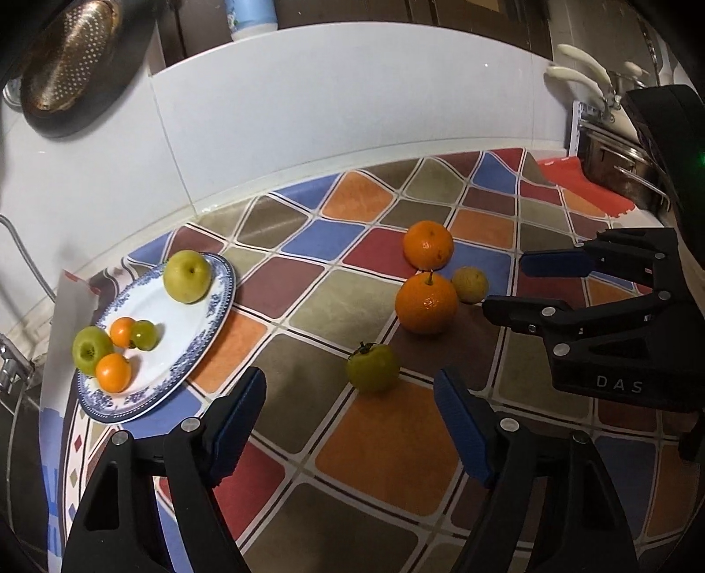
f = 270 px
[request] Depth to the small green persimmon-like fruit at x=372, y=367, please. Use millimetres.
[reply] 139 mm
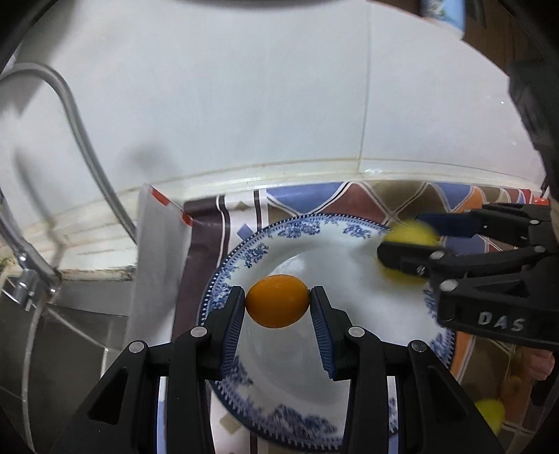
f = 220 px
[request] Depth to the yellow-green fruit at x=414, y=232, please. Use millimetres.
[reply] 130 mm
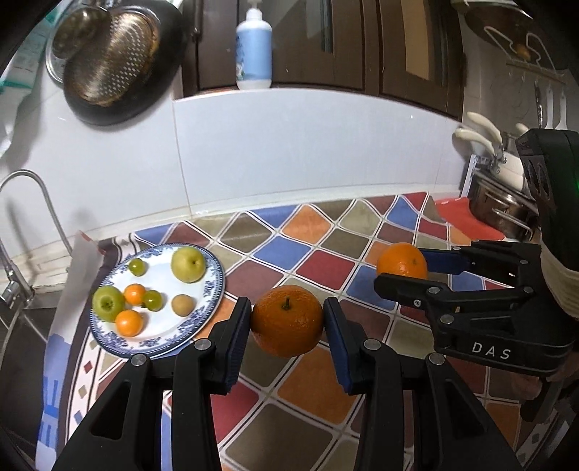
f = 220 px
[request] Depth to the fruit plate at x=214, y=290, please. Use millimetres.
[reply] 269 mm
